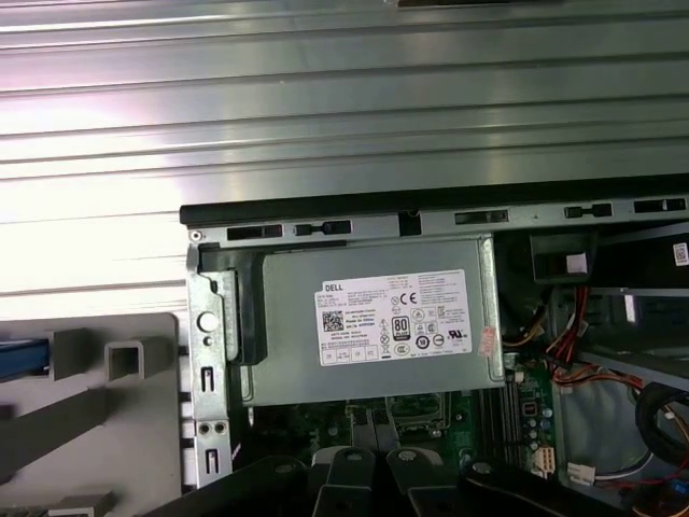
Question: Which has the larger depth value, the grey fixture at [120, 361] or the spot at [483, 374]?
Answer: the grey fixture at [120, 361]

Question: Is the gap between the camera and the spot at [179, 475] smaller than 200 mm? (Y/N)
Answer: N

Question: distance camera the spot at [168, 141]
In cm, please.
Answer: 37.9 cm

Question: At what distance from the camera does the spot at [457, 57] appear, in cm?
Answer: 38.8 cm

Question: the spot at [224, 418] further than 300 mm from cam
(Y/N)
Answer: N

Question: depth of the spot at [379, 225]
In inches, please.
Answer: 8.2 in

